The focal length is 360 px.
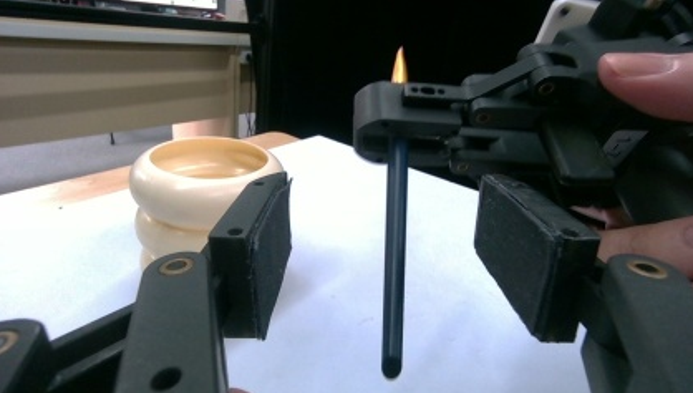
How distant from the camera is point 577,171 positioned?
112 mm

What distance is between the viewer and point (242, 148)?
0.928ft

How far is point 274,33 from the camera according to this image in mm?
1377

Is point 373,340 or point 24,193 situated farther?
point 24,193

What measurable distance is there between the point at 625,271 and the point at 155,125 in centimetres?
179.9

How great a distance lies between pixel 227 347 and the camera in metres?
0.23

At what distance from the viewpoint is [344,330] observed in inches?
10.12

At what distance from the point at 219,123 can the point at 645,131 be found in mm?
1917

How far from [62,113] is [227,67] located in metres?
0.72

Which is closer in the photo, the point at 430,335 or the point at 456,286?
the point at 430,335

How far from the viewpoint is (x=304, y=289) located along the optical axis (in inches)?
11.40

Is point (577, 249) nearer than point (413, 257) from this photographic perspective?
Yes

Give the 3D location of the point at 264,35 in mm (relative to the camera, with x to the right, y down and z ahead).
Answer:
(-323, -632, 1413)

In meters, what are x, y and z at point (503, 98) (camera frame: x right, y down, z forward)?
(0.055, -0.035, 0.126)

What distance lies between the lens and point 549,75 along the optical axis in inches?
4.51

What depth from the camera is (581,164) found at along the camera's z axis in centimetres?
11.3

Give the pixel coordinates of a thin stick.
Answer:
[395, 247]

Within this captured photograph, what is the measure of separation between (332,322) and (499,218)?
7.71 inches
